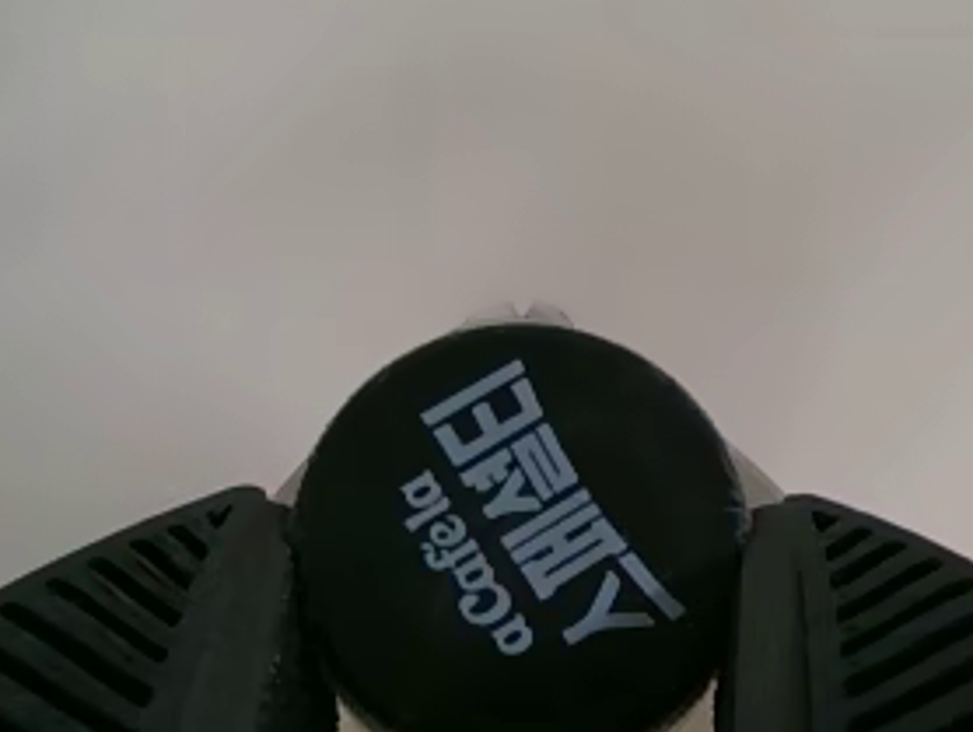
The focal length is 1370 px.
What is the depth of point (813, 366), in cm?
36.9
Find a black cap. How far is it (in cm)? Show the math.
Position in the image: (519, 502)
Opposite edges: (299, 551), (740, 551)
Span in the image = 740 - 299 = 441 px
Physical span ≈ 3.8 cm
Depth = focal length × physical span / span in the image = 1370 × 3.8 / 441 = 11.8 cm
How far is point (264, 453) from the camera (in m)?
0.343
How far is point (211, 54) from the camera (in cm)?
38.2
